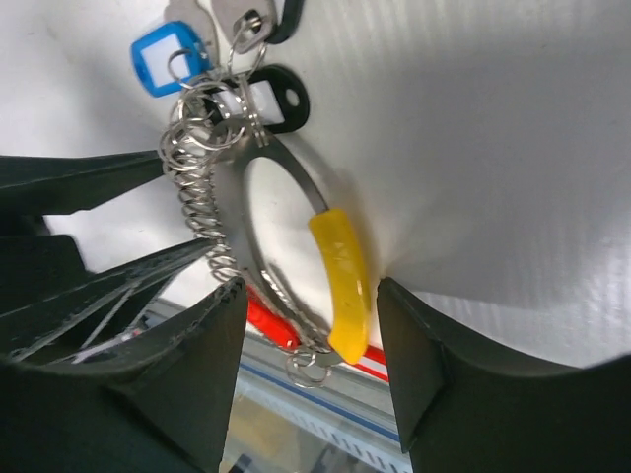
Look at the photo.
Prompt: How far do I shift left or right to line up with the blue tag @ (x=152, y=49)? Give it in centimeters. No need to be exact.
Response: left 6 cm

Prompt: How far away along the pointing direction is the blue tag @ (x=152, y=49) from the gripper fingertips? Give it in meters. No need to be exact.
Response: roughly 0.07 m

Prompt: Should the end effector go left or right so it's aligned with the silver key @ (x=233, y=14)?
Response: left

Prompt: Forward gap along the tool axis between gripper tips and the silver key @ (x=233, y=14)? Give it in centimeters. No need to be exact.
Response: roughly 5 cm

